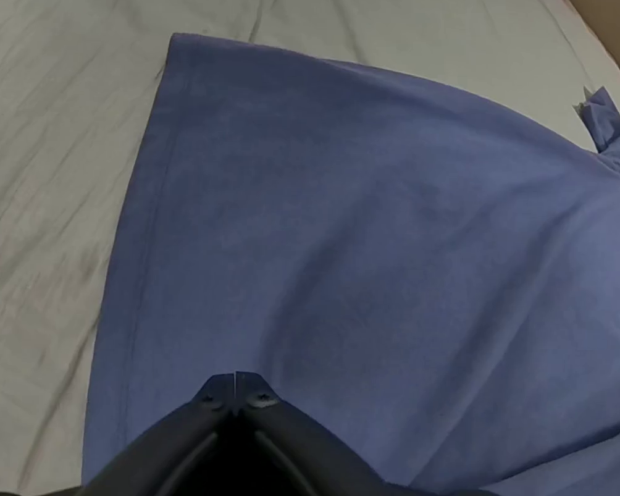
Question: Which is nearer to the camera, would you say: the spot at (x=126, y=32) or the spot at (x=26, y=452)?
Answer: spot at (x=26, y=452)

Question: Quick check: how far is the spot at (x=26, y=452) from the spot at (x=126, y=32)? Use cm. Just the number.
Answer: 27.8

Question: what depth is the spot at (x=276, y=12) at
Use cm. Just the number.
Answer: 24.9

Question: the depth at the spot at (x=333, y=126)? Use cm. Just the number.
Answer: 20.9

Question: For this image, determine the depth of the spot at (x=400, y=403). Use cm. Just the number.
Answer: 16.3

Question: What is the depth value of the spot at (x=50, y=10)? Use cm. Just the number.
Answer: 19.6

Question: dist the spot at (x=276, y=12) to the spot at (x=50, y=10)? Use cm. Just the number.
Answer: 20.0

